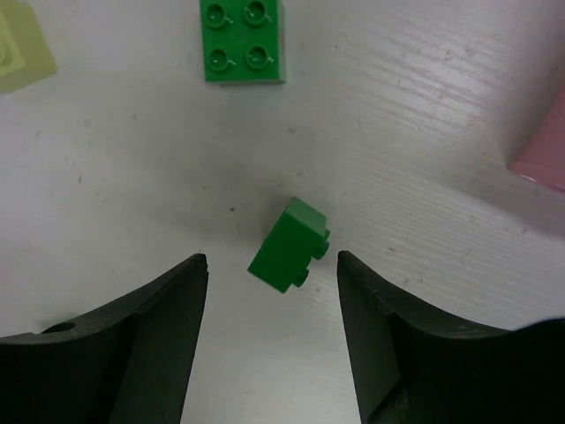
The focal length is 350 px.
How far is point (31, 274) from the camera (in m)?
0.21
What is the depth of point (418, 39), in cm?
14.5
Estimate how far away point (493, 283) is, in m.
0.17
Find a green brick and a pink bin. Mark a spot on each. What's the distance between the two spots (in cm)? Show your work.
Green brick: at (298, 238), depth: about 14.2 cm
Pink bin: at (540, 163), depth: about 13.2 cm
Offset in the image plane: about 9.6 cm
Depth offset = 14.2 - 13.2 = 1.0 cm
Distance = sqrt(offset in the image plane^2 + depth offset^2) = sqrt(9.6^2 + 1.0^2) = 9.7 cm
